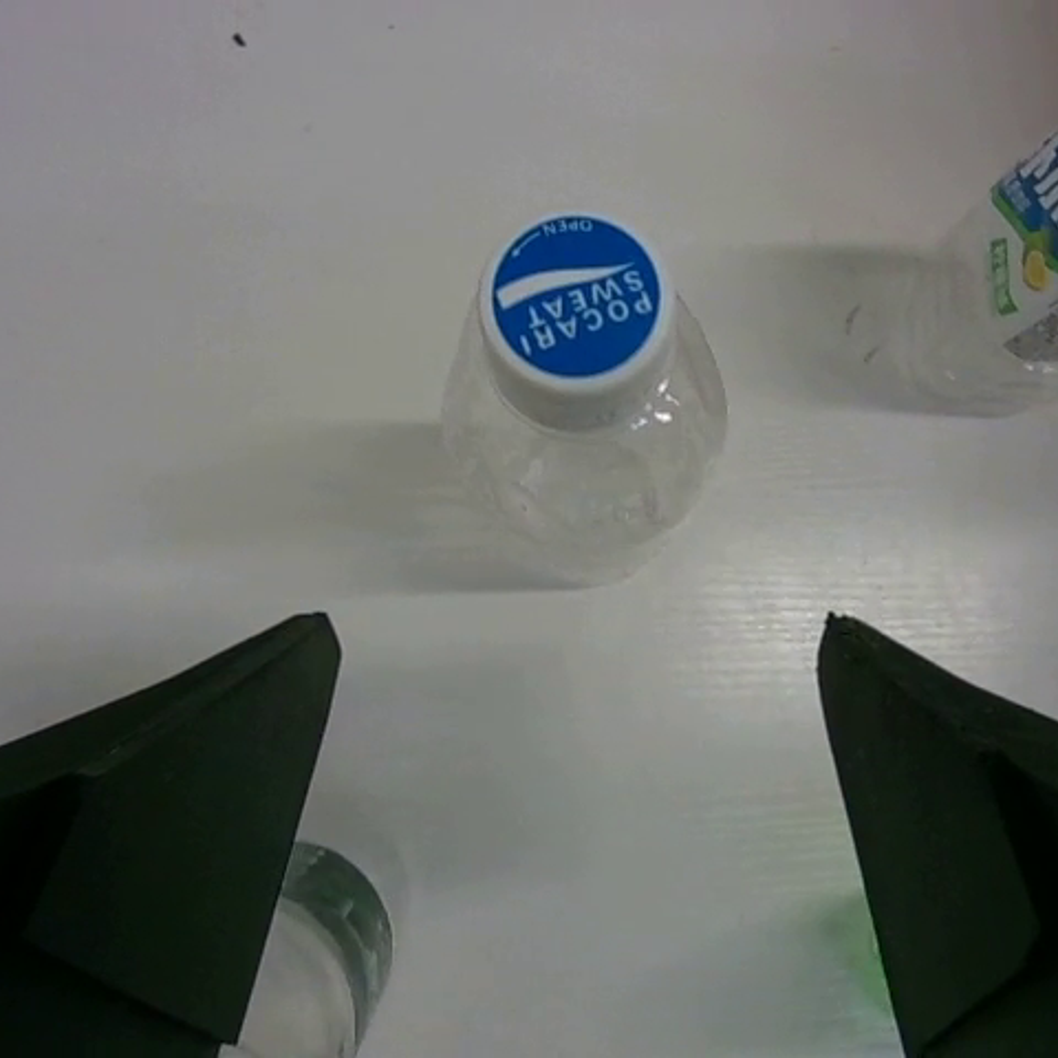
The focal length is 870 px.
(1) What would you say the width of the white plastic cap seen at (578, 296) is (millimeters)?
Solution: ~27 millimeters
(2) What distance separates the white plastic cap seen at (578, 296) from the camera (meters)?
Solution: ~0.124 meters
